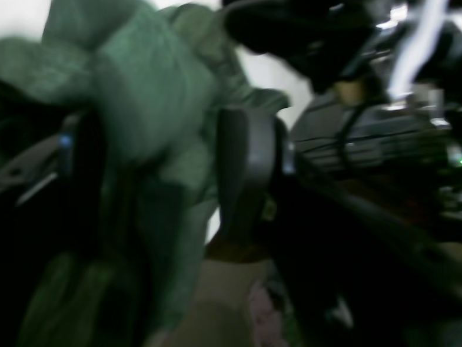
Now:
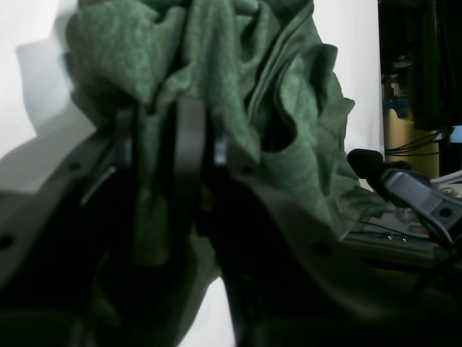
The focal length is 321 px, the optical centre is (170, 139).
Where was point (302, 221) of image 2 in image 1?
on the gripper
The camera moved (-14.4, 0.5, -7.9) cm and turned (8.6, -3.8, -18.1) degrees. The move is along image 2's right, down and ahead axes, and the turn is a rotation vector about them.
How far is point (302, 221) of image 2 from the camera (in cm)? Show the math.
In image 1: it moves with the camera, so can't triangulate
Depth ≈ 7.2 cm
